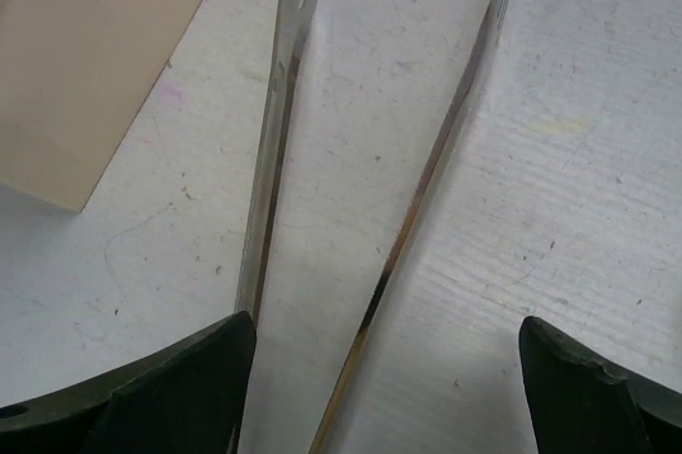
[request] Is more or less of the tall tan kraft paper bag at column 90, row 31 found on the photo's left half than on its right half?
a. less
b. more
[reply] b
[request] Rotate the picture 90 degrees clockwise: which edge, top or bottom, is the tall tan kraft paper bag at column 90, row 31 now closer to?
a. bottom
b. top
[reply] b
